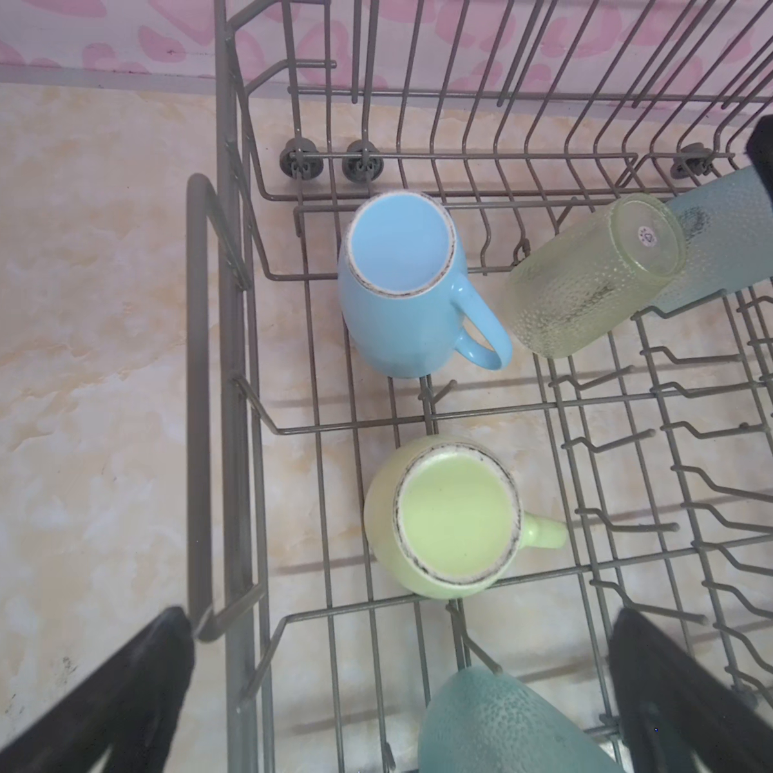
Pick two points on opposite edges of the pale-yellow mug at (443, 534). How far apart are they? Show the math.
Real span: about 6.7 cm
Opposite edges: (397, 582), (506, 471)
Span in pixels = sqrt((506 - 397)^2 + (582 - 471)^2) = 156 px
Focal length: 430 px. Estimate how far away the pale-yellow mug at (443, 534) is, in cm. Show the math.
Depth = focal length * real span / span in pixels = 430 * 6.7 / 156 = 18.5 cm
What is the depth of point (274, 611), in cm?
29.3
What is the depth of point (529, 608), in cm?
31.8
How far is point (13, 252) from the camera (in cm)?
32.9
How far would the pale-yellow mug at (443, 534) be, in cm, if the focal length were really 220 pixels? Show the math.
Depth = focal length * real span / span in pixels = 220 * 6.7 / 156 = 9.4 cm
